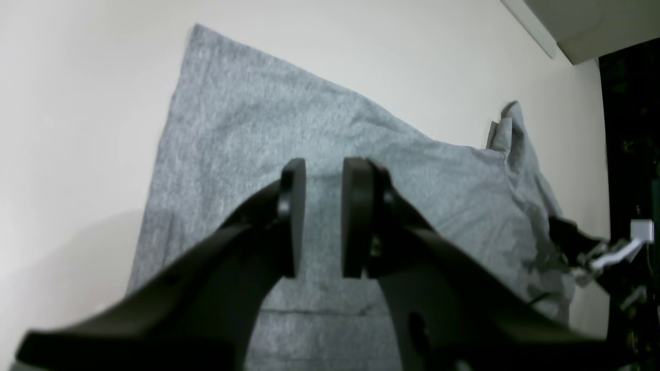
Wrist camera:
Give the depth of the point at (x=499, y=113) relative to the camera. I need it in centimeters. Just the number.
44.0
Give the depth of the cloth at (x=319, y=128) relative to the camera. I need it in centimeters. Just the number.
26.8
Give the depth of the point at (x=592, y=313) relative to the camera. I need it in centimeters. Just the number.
54.5
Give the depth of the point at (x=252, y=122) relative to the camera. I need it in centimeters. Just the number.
23.9
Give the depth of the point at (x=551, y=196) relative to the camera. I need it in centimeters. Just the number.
48.2
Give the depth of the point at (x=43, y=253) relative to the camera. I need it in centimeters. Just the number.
16.7
